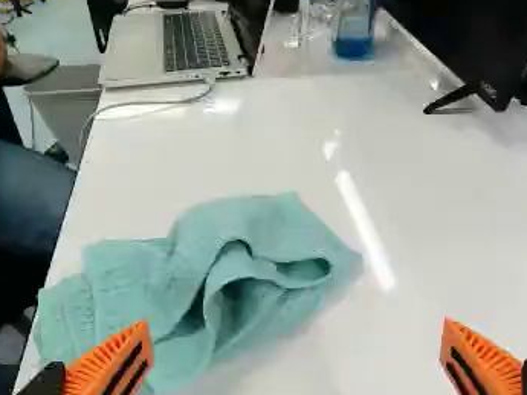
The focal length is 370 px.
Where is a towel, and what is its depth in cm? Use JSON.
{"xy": [243, 267], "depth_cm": 23.4}
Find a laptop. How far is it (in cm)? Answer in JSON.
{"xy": [165, 46], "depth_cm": 61.9}
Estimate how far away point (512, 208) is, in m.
0.372
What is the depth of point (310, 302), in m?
0.288
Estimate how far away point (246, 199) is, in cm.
33.6
